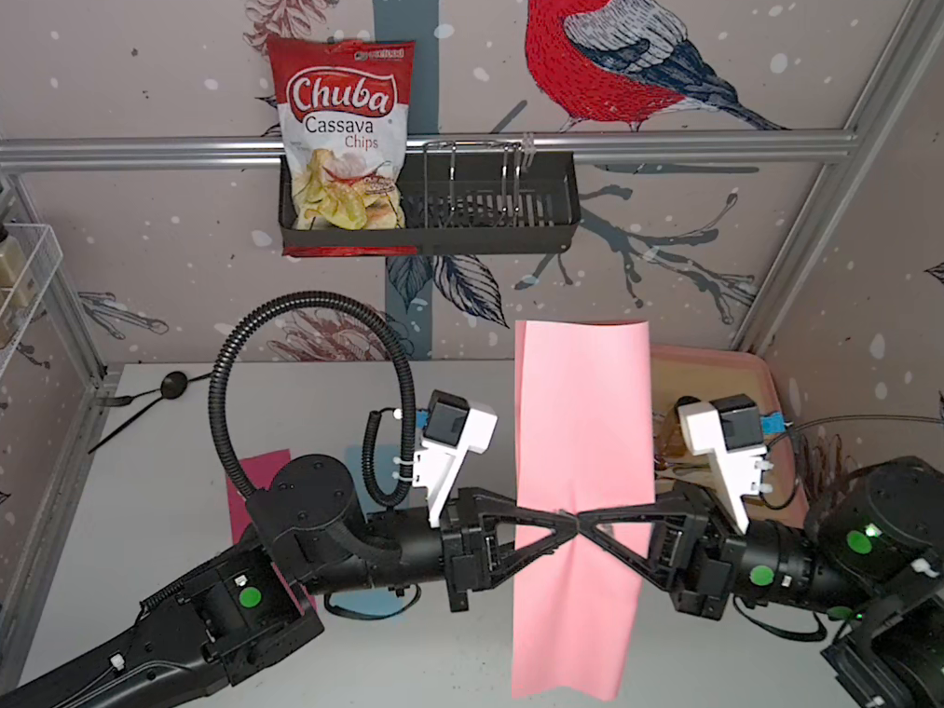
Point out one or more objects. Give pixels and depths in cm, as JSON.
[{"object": "Chuba cassava chips bag", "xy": [342, 108], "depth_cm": 83.2}]
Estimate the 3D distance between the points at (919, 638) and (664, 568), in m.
0.155
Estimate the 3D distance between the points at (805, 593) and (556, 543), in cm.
16.9
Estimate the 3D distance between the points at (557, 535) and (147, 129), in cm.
79.4
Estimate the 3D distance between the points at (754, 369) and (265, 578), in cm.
106.1
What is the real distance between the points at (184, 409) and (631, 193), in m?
0.817
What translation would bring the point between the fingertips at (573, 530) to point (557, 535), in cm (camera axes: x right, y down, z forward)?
-1.2, 0.3, -0.1
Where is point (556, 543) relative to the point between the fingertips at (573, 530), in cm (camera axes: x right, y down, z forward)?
-1.2, 1.0, 0.2
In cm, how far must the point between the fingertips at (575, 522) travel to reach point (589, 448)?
6.4
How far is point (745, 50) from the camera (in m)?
0.881
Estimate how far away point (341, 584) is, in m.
0.498
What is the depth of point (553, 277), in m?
1.167
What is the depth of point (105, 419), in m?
1.167
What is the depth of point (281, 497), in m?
0.443
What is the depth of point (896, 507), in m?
0.411
